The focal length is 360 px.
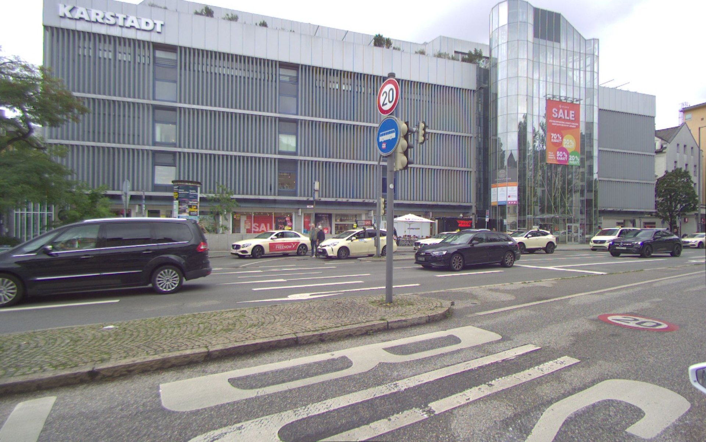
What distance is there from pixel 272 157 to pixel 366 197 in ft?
34.6

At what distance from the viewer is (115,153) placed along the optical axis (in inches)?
1262

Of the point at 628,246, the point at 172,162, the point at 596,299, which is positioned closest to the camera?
the point at 596,299

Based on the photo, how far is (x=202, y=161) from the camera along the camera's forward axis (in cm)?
3398

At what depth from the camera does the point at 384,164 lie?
634cm

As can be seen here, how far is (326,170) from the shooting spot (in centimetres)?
3787

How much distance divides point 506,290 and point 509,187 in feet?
112

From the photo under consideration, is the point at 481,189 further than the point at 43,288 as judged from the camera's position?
Yes

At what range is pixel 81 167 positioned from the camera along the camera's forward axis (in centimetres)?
3152

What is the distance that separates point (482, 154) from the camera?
44.6 meters

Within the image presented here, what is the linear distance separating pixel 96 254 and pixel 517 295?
8861 millimetres

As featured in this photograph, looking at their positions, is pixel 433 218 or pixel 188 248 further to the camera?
pixel 433 218

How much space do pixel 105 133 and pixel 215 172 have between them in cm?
951

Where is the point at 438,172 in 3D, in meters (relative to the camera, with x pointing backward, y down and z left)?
(-42.07, -5.66, -9.62)

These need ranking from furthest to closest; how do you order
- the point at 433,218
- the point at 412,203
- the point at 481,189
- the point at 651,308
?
the point at 481,189
the point at 412,203
the point at 433,218
the point at 651,308

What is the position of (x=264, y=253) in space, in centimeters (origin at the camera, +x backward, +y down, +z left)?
(-1982, 160, 499)

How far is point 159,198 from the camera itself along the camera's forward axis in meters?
33.5

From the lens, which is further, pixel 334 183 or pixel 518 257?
pixel 334 183

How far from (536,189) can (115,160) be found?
4174 centimetres

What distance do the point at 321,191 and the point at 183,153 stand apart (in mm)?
13620

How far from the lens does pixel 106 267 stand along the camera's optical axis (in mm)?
7723

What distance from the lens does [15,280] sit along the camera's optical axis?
7244 millimetres

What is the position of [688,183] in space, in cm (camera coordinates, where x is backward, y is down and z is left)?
(-5682, -598, -5219)
